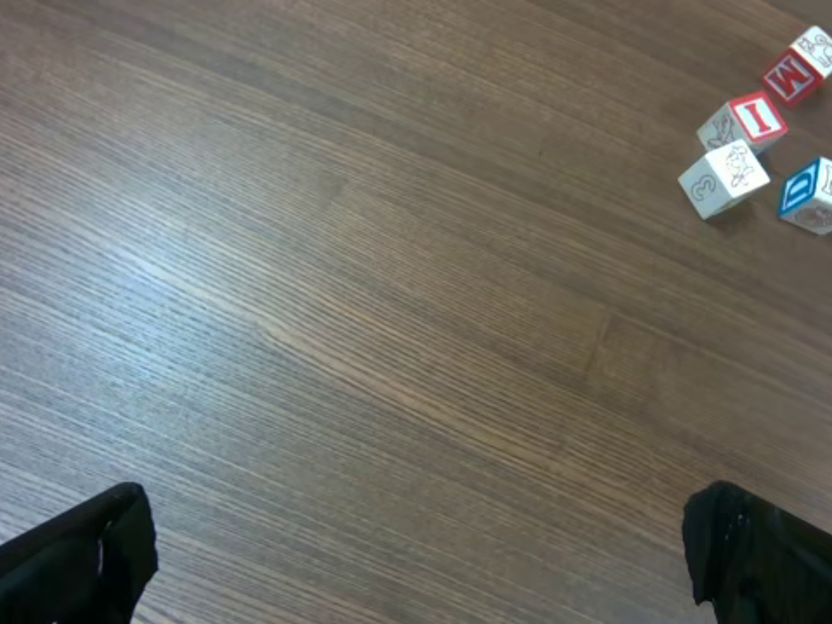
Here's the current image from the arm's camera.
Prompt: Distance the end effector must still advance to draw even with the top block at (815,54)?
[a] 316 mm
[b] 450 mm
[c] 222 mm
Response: a

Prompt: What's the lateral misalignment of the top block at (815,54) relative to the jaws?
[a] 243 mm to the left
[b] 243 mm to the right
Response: b

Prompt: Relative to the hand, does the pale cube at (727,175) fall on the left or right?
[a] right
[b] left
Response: a

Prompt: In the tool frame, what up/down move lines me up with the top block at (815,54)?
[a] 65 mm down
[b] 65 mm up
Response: b

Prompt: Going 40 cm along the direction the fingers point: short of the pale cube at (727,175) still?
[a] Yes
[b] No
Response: b

